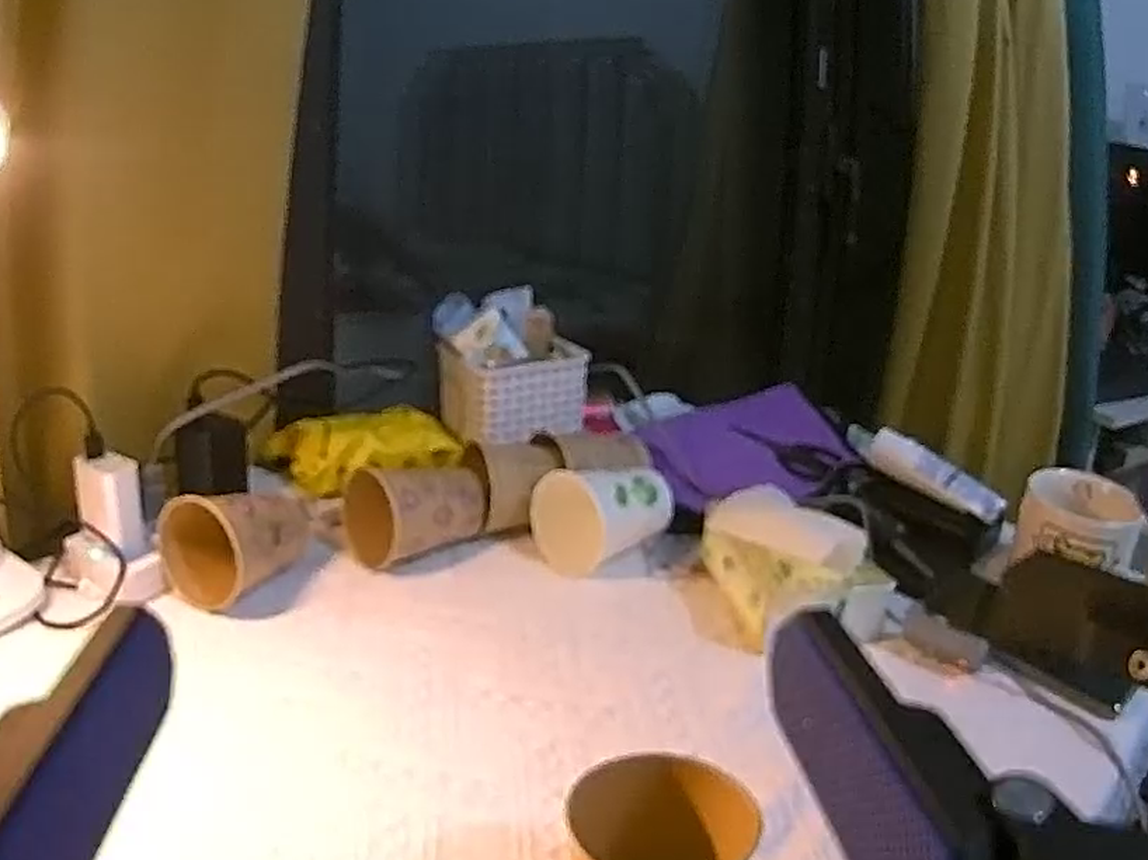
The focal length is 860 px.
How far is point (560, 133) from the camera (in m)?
0.910
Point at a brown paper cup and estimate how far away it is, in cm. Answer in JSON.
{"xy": [663, 825], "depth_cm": 30.0}
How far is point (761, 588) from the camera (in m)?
0.486
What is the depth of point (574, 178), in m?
0.945
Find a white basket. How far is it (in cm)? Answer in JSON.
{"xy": [514, 401], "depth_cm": 67.2}
